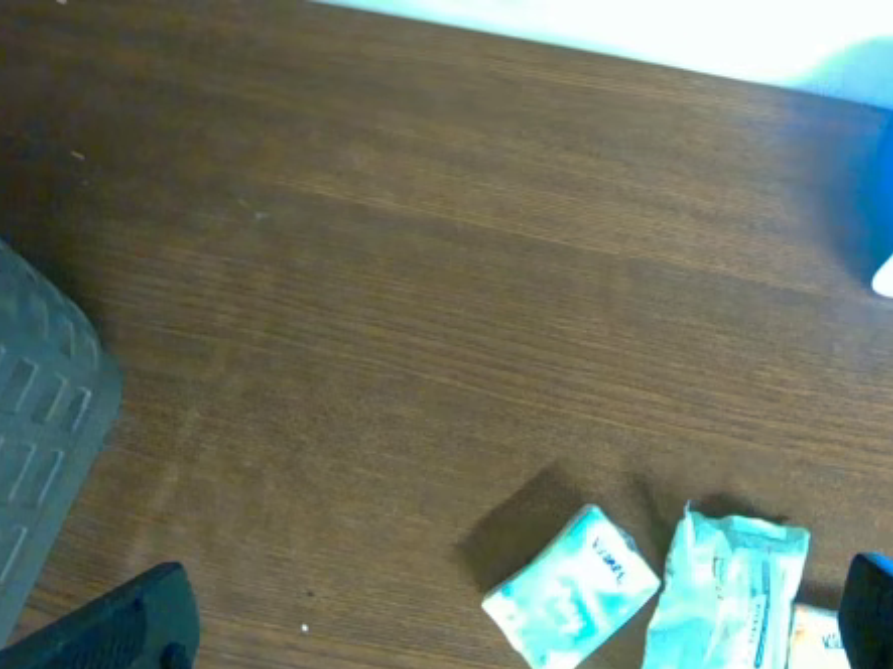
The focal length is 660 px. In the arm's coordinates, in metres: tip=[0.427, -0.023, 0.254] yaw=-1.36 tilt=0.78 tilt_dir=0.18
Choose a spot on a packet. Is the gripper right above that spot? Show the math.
Packet: pixel (565, 603)
Spot straight below the gripper: (508, 588)
Gap right in the picture ~ 0.027 m
Gap up in the picture ~ -0.006 m
Picture right, in the arm's axes = (cos(yaw), sin(yaw)) = (cos(-1.36), sin(-1.36)) = (0.209, -0.978)
Picture up, in the arm's axes = (-sin(yaw), cos(yaw)) = (0.978, 0.209)
Move = gap right * picture right + gap up * picture up = 0.027 * (0.209, -0.978) + (-0.006) * (0.978, 0.209) = (0.000, -0.028) m
New position = tip + move = (0.427, -0.023) + (0.000, -0.028) = (0.427, -0.051) m
Distance to move = sqrt(0.000**2 + (-0.028)**2) = 0.028 m
Lined up (within 0.02 m)? 0.028 >= 0.02, so no
